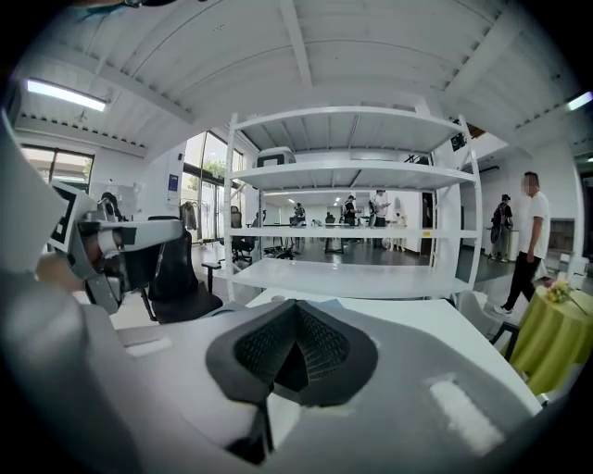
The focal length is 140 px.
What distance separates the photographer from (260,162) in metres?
1.009

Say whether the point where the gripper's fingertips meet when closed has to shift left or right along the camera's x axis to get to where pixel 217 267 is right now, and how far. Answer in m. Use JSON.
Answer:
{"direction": "left", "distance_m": 0.650}

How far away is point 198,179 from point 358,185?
5.010 metres

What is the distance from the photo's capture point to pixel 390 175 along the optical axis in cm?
84.5

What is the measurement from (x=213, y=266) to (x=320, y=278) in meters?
0.869

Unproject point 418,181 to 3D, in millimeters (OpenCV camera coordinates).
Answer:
(983, -416, 904)

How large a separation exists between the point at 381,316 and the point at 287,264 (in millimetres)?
1024

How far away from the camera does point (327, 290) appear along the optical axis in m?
0.834

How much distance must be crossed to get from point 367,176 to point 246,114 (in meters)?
1.753

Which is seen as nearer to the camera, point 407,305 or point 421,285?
point 407,305

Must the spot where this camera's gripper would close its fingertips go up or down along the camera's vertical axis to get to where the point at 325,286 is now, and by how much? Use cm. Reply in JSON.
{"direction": "down", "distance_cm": 30.3}

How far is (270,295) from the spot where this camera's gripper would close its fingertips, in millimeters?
523

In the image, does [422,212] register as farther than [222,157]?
No

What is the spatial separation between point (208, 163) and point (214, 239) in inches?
109.88

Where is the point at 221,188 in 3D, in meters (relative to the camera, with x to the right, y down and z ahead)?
(-3.072, -1.794, 5.138)

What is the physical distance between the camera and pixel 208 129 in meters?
1.622

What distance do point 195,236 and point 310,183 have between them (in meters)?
4.563

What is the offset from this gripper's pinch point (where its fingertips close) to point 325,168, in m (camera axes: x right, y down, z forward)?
(0.173, -0.437, 0.687)

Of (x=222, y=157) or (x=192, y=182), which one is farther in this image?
(x=222, y=157)

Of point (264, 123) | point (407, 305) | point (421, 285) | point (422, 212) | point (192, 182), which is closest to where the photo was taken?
point (407, 305)

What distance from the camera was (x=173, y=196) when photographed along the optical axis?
304.8cm

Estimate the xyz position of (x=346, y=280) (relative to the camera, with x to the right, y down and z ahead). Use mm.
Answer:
(354, 349, 974)

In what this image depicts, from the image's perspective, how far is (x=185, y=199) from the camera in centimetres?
362.8

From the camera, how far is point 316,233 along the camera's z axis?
2.731ft

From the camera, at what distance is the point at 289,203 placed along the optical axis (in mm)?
6687

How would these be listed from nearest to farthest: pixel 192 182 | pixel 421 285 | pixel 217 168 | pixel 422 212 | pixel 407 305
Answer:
pixel 407 305 < pixel 421 285 < pixel 422 212 < pixel 192 182 < pixel 217 168

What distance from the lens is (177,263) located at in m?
1.007
